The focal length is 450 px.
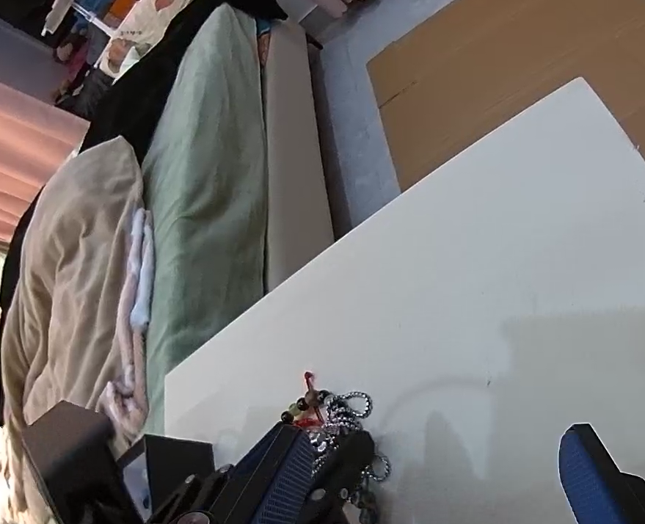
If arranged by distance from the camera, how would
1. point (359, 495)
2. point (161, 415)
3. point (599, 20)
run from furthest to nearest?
point (599, 20) > point (161, 415) > point (359, 495)

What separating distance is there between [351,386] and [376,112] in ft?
3.240

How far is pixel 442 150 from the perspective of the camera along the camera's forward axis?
0.887 m

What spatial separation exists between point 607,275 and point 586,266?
0.40 inches

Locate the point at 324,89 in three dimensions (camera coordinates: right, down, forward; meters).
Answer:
(-0.014, -0.545, 1.370)

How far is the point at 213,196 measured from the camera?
68.2 cm

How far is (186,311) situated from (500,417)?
0.433 metres

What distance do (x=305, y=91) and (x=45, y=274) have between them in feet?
2.573

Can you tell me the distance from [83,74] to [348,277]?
2373mm

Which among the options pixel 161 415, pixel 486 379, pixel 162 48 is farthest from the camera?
pixel 162 48

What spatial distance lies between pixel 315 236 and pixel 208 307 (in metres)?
0.314

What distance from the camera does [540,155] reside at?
19.6 centimetres

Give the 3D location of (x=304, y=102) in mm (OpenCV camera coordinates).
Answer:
(-62, -408, 1116)

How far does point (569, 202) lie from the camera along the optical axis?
0.177 meters

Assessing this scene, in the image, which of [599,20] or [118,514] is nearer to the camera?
[118,514]

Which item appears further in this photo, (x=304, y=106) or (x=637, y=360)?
(x=304, y=106)

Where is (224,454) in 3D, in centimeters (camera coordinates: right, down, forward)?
(-8.0, 14.1, 31.7)

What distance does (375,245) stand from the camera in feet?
0.871

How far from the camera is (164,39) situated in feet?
3.717

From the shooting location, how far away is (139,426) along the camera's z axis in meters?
0.458

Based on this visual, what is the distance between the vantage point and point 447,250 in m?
0.223

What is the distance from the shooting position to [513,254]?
0.192m

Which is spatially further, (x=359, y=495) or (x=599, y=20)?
(x=599, y=20)
